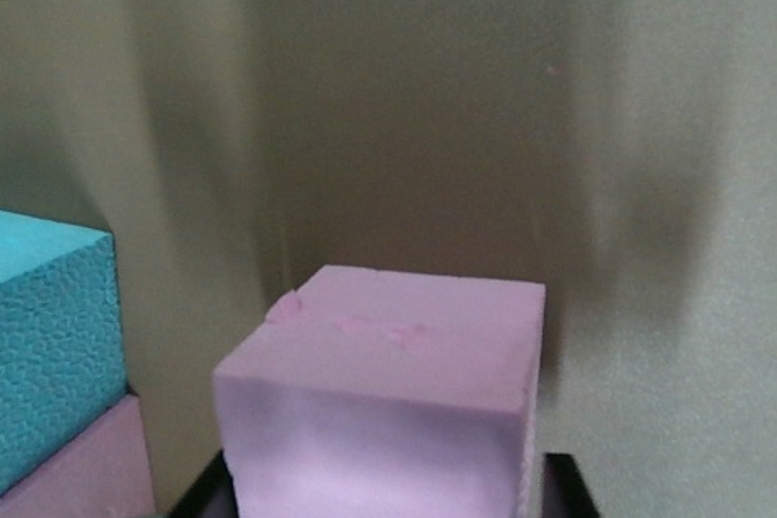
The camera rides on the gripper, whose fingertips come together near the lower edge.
The light blue block seen at (17, 352) lies to the gripper's left.
Straight-line range from the fingertips to the pink block seen at (375, 404): 62 millimeters.
